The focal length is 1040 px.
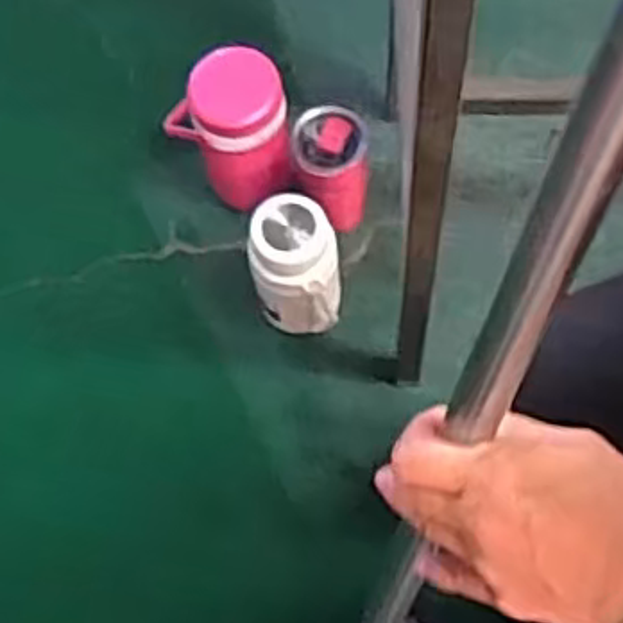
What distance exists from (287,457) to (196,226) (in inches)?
12.98

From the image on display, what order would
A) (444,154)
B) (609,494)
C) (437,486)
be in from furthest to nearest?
1. (444,154)
2. (437,486)
3. (609,494)

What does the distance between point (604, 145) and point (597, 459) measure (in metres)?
0.161

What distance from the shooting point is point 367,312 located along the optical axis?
126.9cm

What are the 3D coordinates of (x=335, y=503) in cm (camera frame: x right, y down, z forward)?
(2.9, 21.6, 121.2)

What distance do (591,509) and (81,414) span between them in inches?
37.62

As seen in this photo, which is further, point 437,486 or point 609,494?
point 437,486

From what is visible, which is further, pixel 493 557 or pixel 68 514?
pixel 68 514

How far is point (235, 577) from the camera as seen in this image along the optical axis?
118.8 centimetres

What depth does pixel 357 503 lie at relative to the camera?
1.211 meters

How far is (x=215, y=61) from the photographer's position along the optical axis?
1194 mm

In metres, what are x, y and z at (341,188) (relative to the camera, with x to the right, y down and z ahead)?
(0.037, -0.150, 1.264)

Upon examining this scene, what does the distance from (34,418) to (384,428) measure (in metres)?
0.412

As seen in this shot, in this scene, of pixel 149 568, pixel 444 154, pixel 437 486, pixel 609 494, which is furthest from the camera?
pixel 149 568

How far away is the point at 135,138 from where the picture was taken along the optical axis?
59.56 inches

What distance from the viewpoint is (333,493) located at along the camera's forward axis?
121.7cm

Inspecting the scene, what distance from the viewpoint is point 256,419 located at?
1.254 m

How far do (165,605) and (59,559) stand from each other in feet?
0.428

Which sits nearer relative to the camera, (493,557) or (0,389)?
(493,557)

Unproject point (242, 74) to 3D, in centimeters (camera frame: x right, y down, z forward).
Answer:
(-7.9, -27.6, 119.9)

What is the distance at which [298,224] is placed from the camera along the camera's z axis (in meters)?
1.133

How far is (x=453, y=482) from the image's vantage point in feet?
1.382

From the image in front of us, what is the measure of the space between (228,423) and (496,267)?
0.382 metres
